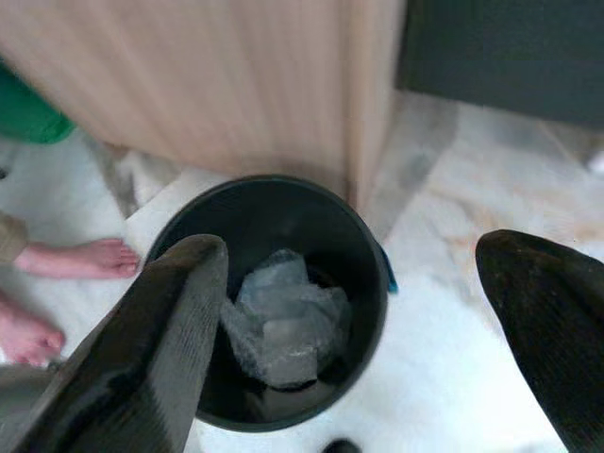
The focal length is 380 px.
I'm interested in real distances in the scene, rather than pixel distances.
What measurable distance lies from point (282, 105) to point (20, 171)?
816 millimetres

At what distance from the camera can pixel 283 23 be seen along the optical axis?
31.7 cm

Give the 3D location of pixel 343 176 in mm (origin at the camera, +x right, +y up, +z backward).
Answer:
(63, 65, -540)

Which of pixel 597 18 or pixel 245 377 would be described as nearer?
pixel 597 18

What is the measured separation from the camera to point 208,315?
3.22 inches

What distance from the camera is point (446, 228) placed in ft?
2.381

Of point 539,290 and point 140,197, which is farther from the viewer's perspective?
point 140,197

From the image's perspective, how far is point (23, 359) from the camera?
74.1cm

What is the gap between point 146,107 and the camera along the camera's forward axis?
56.7 centimetres

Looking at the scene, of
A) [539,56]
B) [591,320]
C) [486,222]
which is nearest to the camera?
[591,320]

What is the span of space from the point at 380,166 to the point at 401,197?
0.082 meters

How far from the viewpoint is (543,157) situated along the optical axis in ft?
2.504

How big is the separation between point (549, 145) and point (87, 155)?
40.35 inches

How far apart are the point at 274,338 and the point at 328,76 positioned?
1.478 ft

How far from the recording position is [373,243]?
442 millimetres

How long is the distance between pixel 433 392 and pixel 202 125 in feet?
1.854

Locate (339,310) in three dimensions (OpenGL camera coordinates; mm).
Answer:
(65, -143, -613)

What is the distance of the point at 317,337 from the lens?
0.640 metres

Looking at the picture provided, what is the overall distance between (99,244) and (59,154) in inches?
11.28

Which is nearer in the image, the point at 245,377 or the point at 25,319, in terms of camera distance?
the point at 245,377

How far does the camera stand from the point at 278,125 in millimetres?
473

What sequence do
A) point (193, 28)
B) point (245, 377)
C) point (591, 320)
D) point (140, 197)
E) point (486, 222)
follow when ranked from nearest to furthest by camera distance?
point (591, 320) → point (193, 28) → point (245, 377) → point (486, 222) → point (140, 197)

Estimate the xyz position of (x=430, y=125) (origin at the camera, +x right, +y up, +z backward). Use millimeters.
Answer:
(285, 210, -819)
